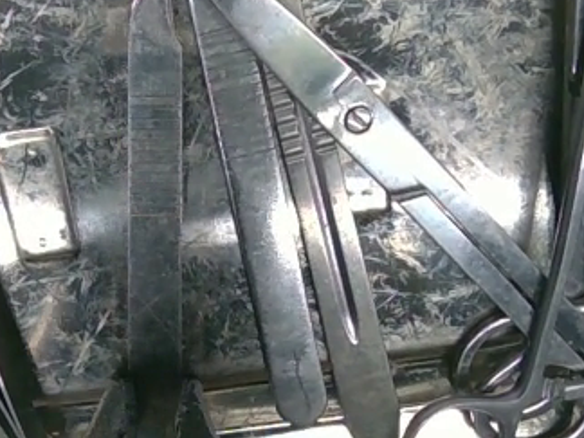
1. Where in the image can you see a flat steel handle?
<155, 143>
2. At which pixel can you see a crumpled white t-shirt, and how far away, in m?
I don't see the crumpled white t-shirt anywhere in the frame.
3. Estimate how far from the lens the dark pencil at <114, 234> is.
I can't spot any dark pencil.
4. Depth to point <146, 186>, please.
0.127 m or so.
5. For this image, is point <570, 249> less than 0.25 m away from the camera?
yes
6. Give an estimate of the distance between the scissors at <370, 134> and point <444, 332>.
Just about 0.045 m.
